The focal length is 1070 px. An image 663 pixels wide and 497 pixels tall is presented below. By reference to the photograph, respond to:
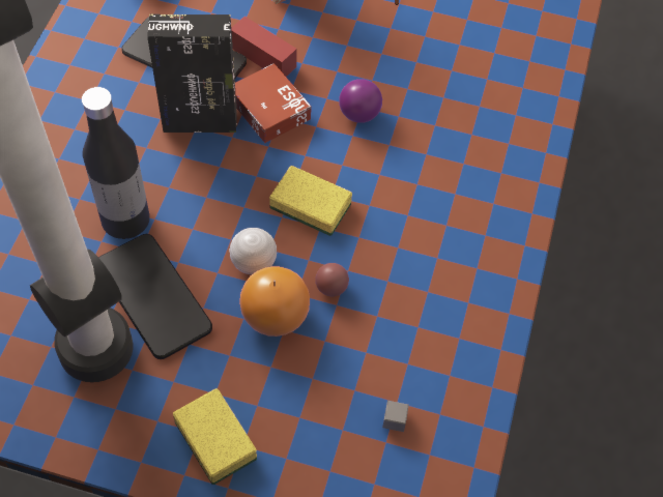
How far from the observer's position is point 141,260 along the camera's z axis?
1279 millimetres

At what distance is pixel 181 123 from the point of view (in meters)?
1.374

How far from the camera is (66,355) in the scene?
118.1cm

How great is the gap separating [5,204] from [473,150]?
0.599 meters

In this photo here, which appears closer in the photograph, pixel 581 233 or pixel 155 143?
pixel 155 143

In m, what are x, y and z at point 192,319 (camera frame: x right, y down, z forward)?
(-0.162, 0.082, 1.239)

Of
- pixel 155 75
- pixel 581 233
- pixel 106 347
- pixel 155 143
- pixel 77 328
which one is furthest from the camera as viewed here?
pixel 581 233

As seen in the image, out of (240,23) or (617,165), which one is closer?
(240,23)

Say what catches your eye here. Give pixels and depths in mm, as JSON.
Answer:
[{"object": "bottle", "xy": [113, 169], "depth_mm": 1184}, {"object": "sponge", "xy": [311, 200], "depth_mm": 1311}, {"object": "block", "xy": [262, 46], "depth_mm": 1425}, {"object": "box", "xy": [270, 103], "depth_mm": 1386}]

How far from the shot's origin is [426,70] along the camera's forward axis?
4.791ft

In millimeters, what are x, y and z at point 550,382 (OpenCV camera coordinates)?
(461, 282, 2243)

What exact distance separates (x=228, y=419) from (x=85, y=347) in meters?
0.175

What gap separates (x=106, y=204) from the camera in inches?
48.89

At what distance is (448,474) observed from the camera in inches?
45.66

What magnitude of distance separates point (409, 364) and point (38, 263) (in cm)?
43.8

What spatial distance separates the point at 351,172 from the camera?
1.367 meters

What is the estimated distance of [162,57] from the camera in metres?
1.266

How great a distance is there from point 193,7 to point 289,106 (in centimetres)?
24.3
